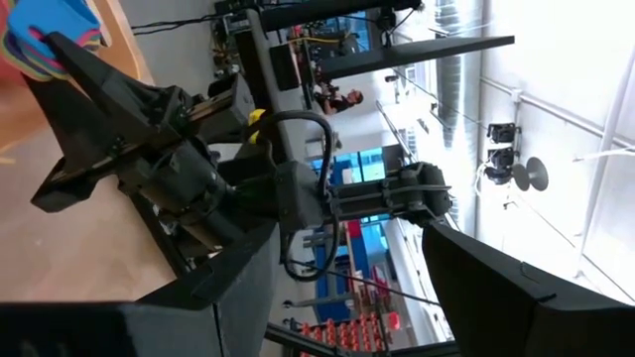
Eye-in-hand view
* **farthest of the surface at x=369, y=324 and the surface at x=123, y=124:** surface at x=369, y=324
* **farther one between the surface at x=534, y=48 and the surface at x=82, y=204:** surface at x=534, y=48
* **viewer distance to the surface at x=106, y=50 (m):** 0.32
